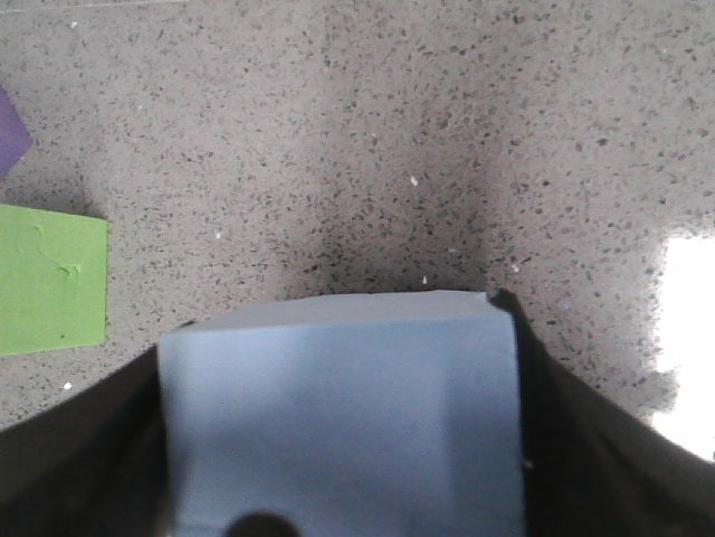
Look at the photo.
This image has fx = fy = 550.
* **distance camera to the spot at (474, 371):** 87 mm
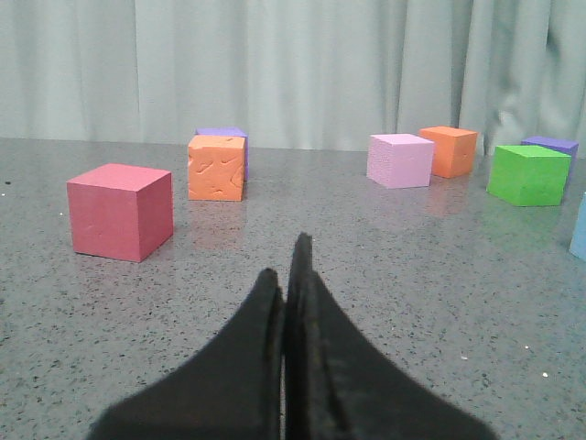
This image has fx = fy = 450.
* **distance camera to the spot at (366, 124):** 785 mm
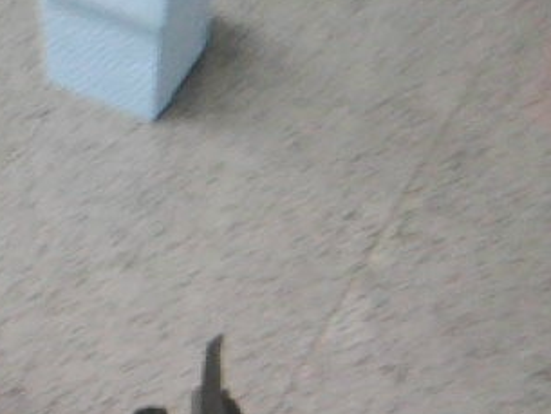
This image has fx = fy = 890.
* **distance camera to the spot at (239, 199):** 397 mm
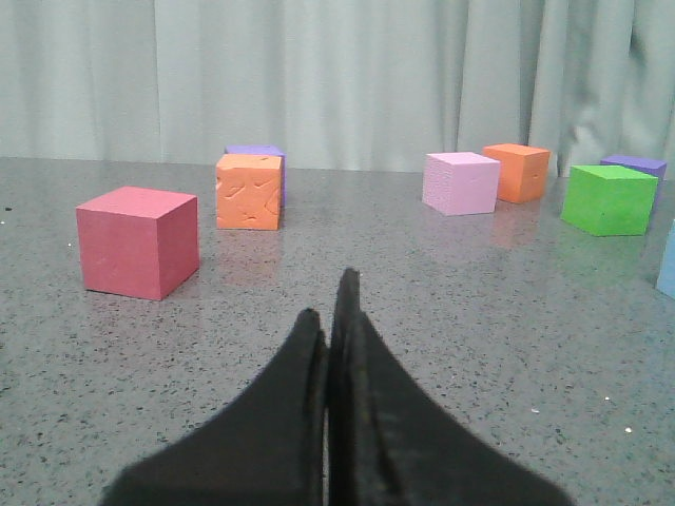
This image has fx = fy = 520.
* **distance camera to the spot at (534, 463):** 233 mm
